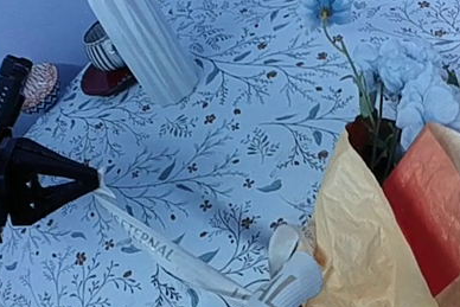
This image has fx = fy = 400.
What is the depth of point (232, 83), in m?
0.57
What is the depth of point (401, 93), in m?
0.35
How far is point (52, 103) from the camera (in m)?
0.70
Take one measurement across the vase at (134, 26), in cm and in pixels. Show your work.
Physical size ≈ 7.7 cm
Edge pixels: (110, 41), (160, 10)
Size in the image = √((160 - 110)² + (41 - 10)²) = 59 px
